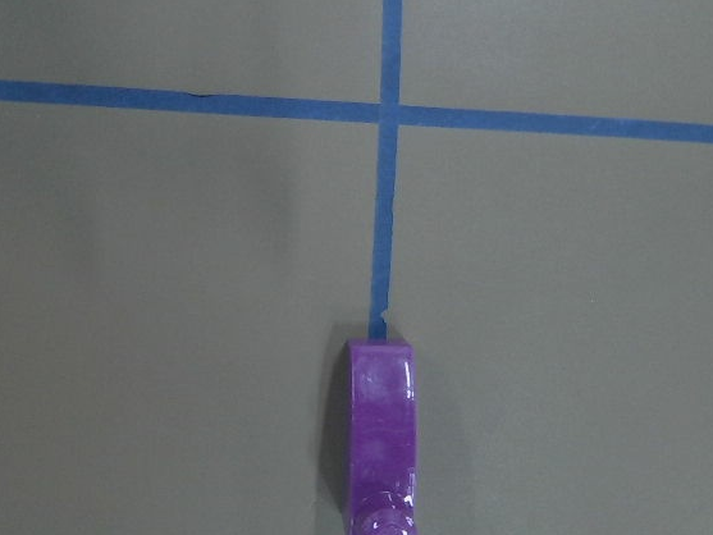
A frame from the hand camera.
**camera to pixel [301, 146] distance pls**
0.304 m, roughly.

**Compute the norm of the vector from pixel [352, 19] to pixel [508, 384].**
Around 0.207 m.

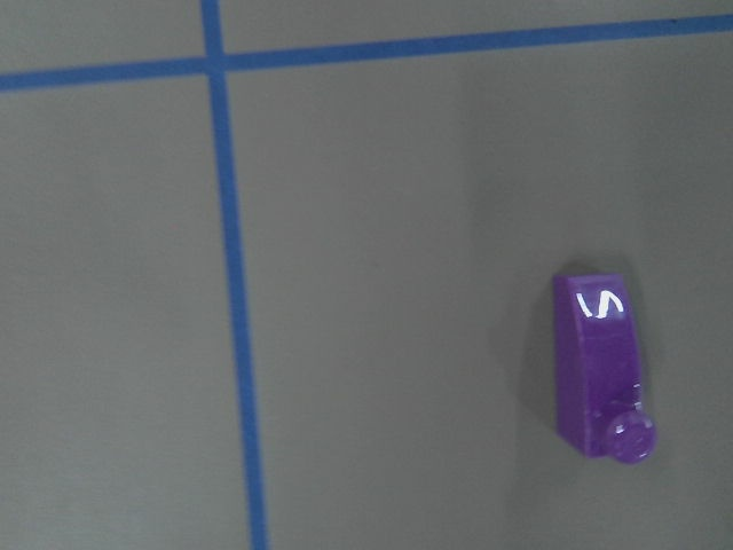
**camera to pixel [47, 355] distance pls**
0.271 m, roughly.

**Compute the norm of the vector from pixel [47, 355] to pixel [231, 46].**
Around 0.184 m.

